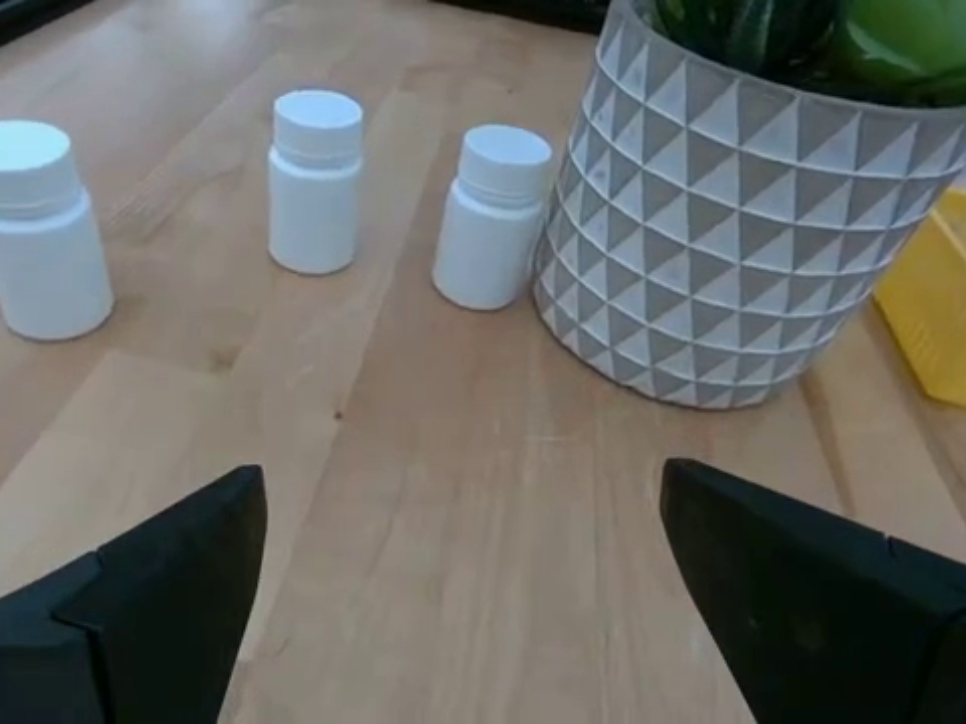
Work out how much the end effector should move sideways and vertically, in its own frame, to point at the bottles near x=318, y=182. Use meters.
left by 0.04 m and up by 0.04 m
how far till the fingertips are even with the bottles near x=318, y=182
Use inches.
7 in
